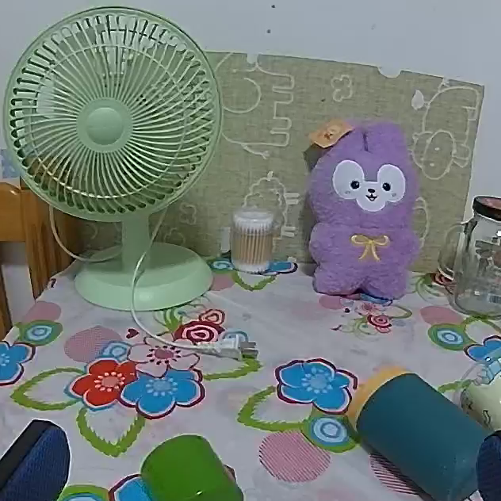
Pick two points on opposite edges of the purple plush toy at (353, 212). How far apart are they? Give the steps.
Physical span ~ 12.8 cm
Endpoints: (311, 213), (413, 212)
Span in pixels = sqrt((413 - 311)**2 + (213 - 212)**2) = 102 px
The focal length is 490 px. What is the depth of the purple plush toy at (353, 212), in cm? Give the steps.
Depth = focal length * physical span / span in pixels = 490 * 12.8 / 102 = 61.5 cm
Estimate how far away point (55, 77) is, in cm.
39.1
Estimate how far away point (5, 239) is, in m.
0.638
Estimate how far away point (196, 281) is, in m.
0.587
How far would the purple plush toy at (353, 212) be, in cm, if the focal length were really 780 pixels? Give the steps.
Depth = focal length * physical span / span in pixels = 780 * 12.8 / 102 = 97.9 cm
